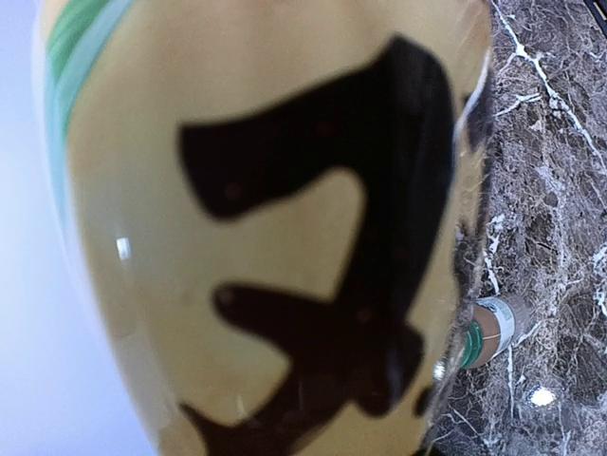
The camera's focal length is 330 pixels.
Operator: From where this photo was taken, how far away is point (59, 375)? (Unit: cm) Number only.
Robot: 43.8
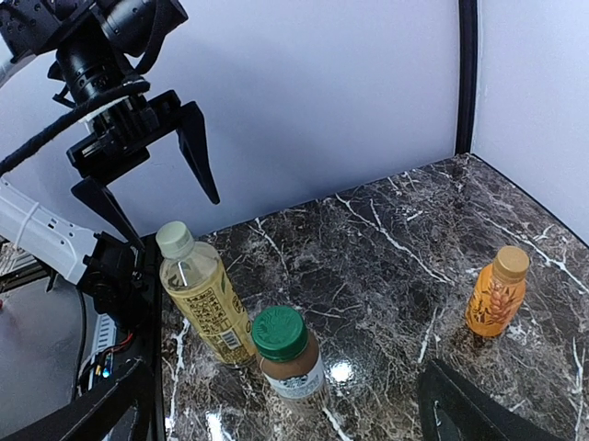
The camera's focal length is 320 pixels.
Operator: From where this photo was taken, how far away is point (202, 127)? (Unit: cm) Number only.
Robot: 23.6
